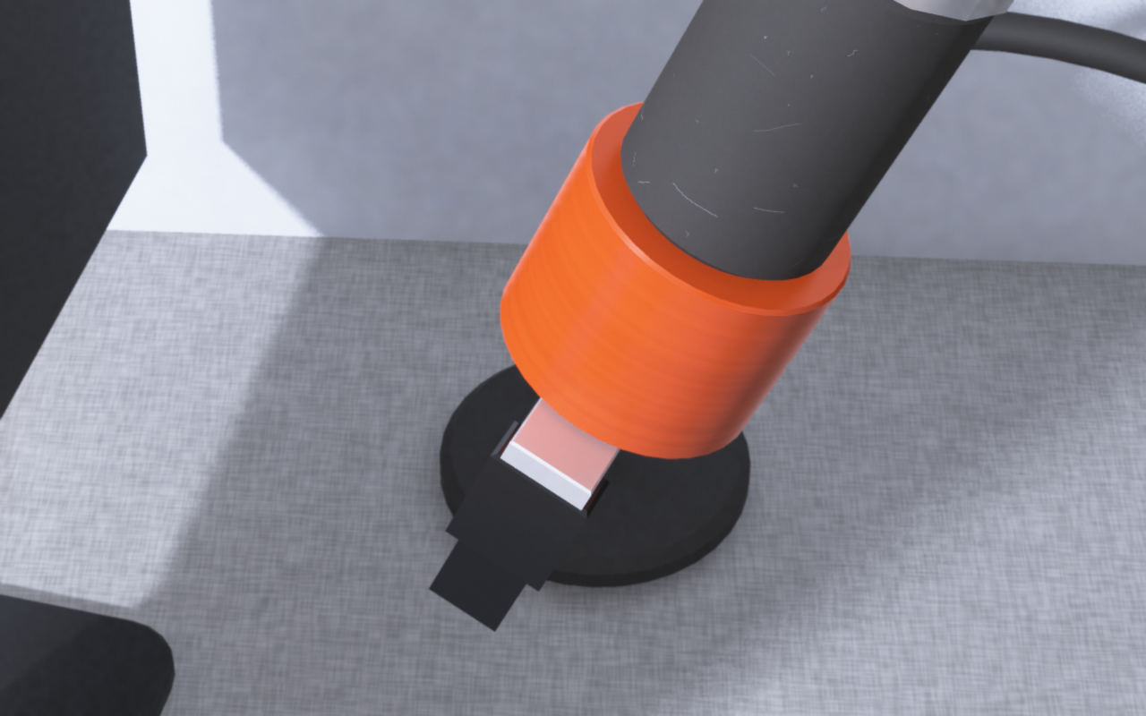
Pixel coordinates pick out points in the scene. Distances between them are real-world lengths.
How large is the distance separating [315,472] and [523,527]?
578 mm

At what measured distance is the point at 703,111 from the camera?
0.475 metres

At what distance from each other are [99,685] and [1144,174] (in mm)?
535

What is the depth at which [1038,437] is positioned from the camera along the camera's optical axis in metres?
1.119

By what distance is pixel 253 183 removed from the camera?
1.180 metres

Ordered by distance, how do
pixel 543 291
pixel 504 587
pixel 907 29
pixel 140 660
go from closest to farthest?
1. pixel 907 29
2. pixel 543 291
3. pixel 504 587
4. pixel 140 660

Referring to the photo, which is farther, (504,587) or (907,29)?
(504,587)

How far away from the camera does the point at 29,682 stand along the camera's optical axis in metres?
0.989

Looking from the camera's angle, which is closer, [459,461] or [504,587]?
[504,587]

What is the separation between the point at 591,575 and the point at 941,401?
0.201m

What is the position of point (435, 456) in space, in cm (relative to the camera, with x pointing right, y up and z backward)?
(-6.1, -4.4, -109.9)

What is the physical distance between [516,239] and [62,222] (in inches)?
10.25

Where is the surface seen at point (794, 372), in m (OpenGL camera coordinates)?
(0.102, -0.007, -1.145)

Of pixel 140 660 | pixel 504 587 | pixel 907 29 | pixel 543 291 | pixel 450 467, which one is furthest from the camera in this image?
pixel 450 467

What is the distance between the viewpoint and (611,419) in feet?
1.688

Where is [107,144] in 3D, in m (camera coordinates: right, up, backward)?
(-0.197, 0.090, -1.052)

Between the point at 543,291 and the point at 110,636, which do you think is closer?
the point at 543,291

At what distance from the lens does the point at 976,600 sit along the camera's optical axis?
3.440 feet

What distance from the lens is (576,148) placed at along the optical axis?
116.2 cm

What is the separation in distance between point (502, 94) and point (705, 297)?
663mm

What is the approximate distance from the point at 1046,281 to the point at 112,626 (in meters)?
0.477

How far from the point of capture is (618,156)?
19.96 inches

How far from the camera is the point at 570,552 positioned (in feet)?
3.401
